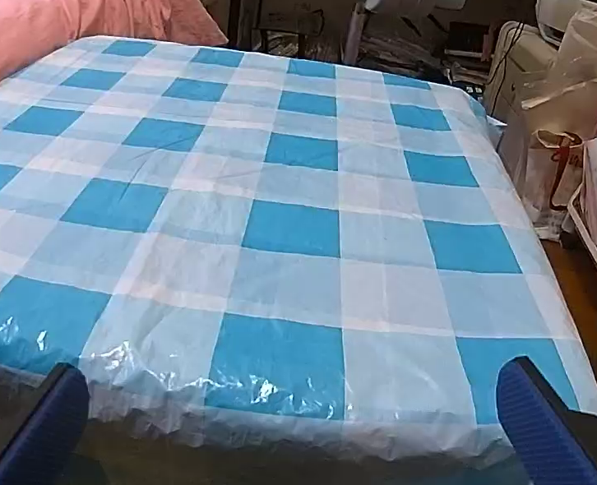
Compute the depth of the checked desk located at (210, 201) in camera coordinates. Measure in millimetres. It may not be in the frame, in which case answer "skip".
Roughly 319 mm
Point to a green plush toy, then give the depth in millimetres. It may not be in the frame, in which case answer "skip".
skip
